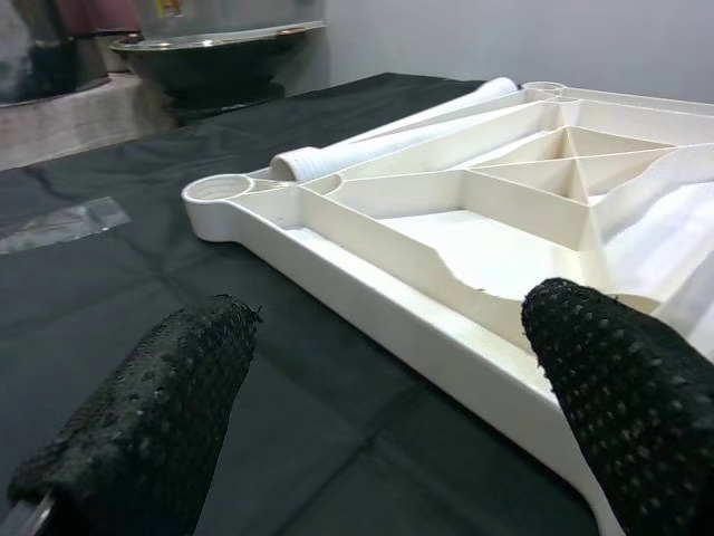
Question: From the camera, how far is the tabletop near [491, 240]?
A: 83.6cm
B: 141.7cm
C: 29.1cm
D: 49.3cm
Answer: C

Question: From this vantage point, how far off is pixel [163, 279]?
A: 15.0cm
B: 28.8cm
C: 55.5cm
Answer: B

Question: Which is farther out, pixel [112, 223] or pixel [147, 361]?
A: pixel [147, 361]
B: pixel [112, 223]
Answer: B

